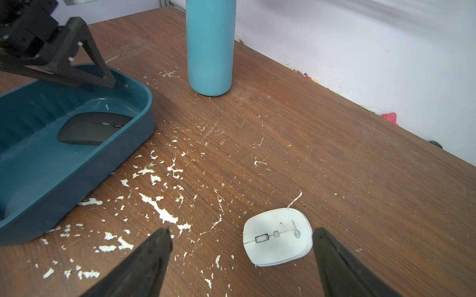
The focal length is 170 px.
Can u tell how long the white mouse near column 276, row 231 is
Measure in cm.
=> Approx. 9.3 cm.
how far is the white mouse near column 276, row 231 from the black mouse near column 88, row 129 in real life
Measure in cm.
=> Approx. 30.9 cm.
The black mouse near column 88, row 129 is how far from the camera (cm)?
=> Approx. 25.3 cm.
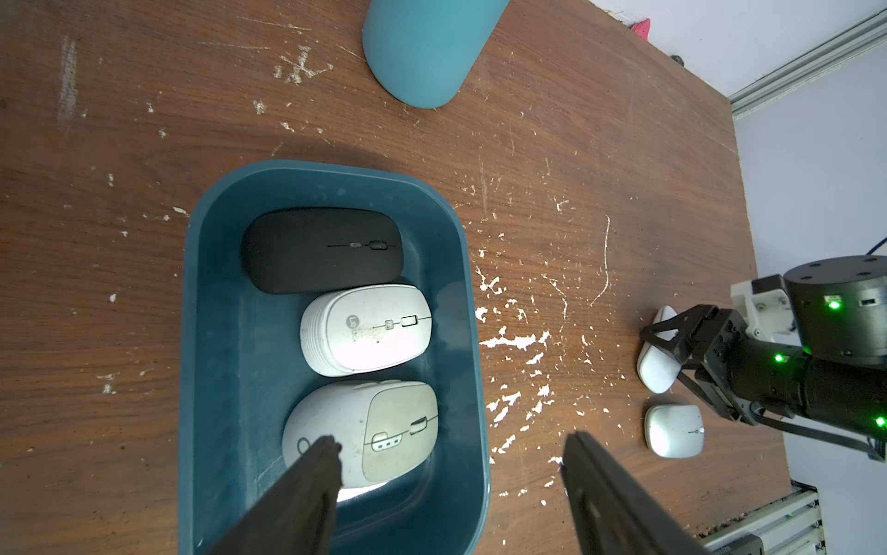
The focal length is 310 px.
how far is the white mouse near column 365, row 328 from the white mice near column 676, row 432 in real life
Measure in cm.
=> Approx. 39.2 cm.
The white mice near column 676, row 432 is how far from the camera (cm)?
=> Approx. 37.1 cm.
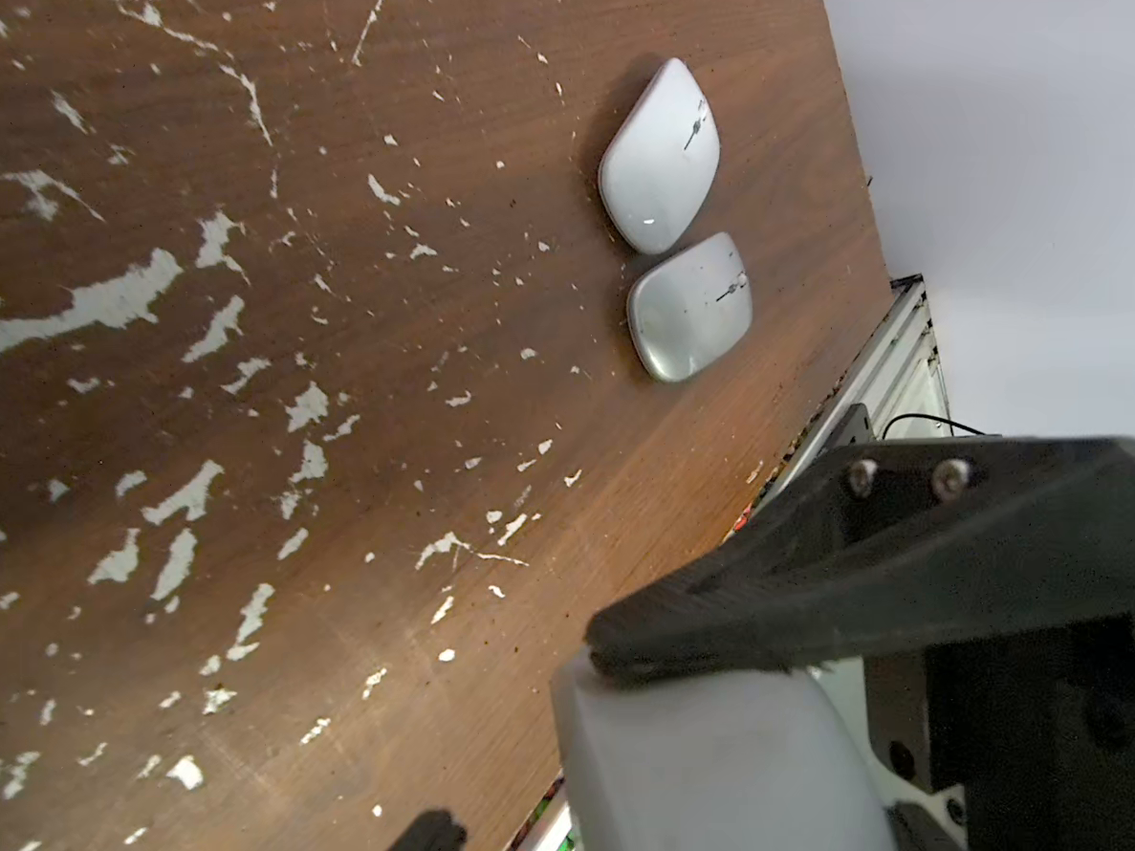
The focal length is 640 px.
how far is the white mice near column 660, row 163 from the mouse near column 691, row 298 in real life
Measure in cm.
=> Approx. 6.3 cm.
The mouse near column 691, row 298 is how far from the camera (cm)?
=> Approx. 33.7 cm.
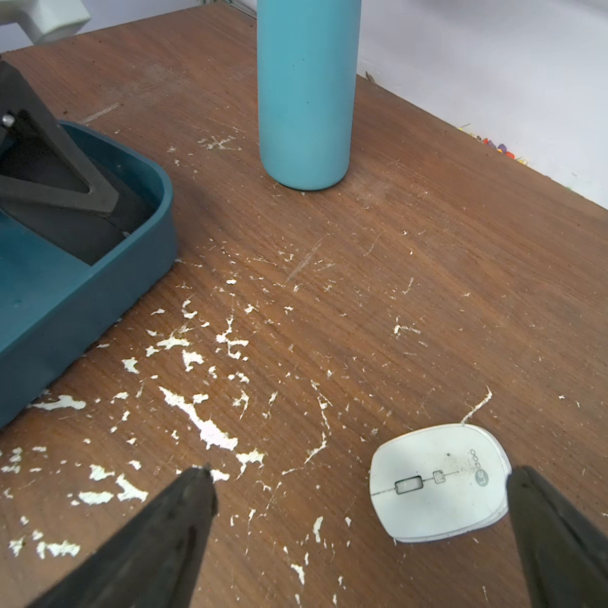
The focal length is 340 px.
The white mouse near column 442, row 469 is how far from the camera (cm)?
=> Approx. 21.8 cm.
